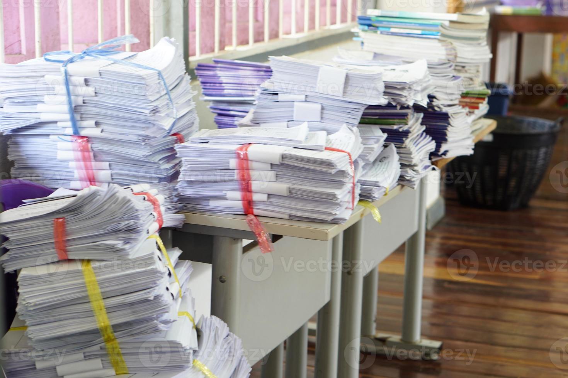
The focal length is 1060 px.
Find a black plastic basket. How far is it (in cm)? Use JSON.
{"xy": [506, 164], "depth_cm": 393.0}
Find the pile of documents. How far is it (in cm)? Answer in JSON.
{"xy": [271, 171], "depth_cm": 161.8}
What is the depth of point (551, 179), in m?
4.715
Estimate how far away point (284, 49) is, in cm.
260.0
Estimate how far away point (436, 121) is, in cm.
216.1
